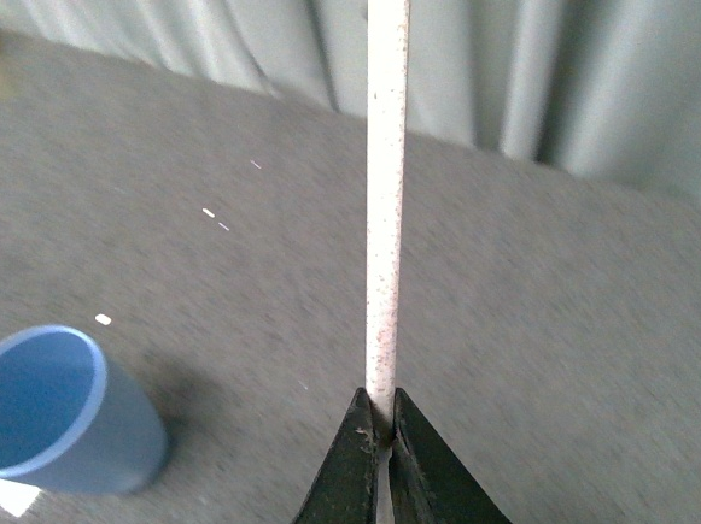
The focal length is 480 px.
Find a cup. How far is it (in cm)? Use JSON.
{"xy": [15, 396], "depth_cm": 26.1}
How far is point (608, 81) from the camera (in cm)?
34.6
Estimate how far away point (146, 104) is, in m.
0.56
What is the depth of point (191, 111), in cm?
53.9
